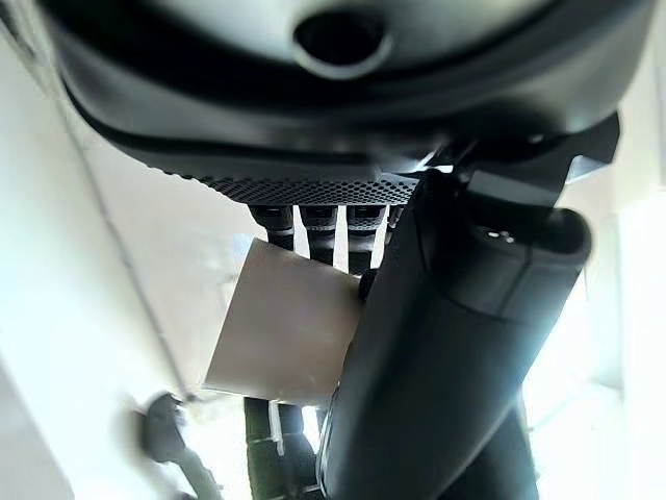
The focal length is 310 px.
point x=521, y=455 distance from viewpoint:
6.9 centimetres.
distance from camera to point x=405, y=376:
7.1 centimetres.
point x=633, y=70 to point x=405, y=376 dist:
6.8 centimetres.
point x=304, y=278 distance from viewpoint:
12.2 centimetres.
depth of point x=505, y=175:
5.6 centimetres.
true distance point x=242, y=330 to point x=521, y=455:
8.7 centimetres.
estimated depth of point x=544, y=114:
5.1 centimetres.
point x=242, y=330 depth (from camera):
10.9 centimetres.
